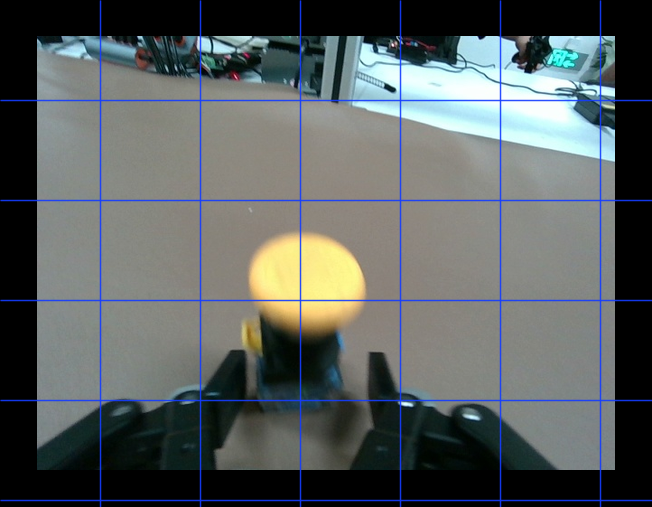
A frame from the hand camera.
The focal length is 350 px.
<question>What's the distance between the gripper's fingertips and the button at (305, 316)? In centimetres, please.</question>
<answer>6.7 cm</answer>
